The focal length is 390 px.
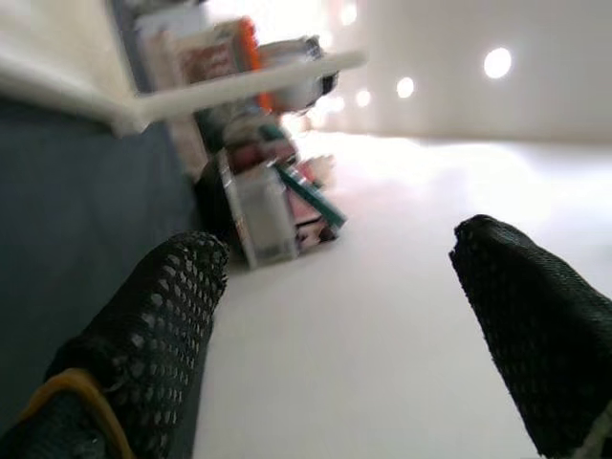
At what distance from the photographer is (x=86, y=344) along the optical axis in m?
0.060

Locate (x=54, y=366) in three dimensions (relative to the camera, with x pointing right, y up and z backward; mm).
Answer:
(-39, -22, -61)

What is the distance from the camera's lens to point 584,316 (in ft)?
0.204

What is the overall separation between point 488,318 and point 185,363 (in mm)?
61

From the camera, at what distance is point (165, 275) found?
0.242ft

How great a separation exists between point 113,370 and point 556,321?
0.071m

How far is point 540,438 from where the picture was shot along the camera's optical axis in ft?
0.217

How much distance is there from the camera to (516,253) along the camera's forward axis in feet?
0.256

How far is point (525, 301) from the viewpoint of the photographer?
70 millimetres

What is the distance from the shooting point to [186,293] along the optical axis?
0.079m

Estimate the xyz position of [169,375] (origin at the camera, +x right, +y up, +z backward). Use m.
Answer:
(-0.024, -0.027, -0.069)

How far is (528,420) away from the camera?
0.069 meters

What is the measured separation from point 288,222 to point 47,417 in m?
1.088

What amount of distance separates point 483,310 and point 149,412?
0.067 metres

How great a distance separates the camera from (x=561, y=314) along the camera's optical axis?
6.4 centimetres

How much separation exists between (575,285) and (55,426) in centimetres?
8.7

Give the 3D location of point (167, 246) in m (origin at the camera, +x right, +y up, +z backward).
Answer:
(-0.031, -0.005, -0.086)
